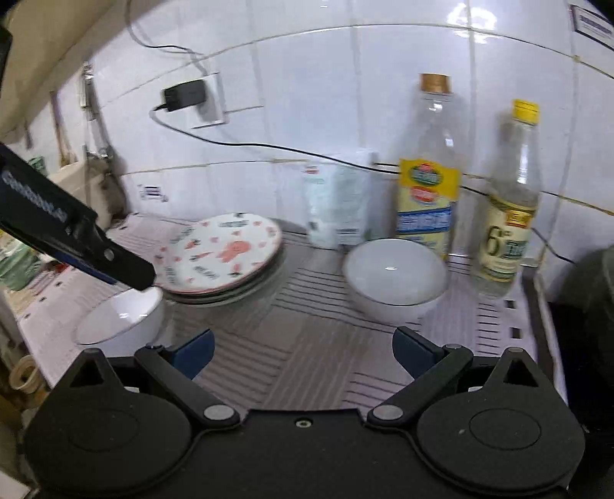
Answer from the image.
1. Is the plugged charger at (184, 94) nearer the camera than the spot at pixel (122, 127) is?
Yes
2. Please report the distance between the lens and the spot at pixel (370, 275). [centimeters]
34.9cm
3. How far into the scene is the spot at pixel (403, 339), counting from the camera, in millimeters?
115mm
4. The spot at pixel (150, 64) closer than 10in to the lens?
No
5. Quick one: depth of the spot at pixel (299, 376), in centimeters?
27.6cm
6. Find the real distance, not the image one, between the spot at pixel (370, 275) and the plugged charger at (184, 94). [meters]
0.389m
